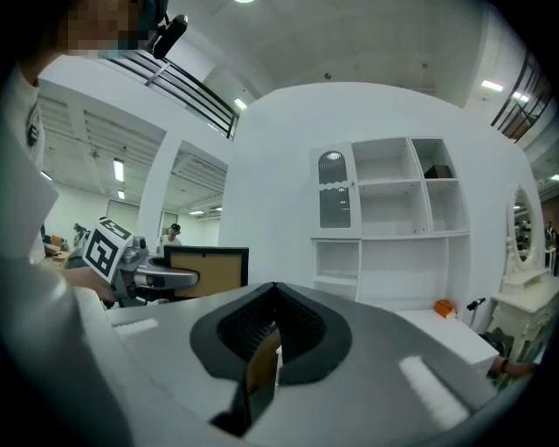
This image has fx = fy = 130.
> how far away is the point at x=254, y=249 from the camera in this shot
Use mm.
1365 mm
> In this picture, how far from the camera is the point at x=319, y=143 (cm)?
114.0 cm
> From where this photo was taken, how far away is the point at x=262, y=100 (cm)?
185.9 cm
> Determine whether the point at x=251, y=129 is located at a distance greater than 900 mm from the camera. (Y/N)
Y
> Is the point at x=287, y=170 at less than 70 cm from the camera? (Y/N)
N
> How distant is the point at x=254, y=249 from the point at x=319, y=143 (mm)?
1253 mm
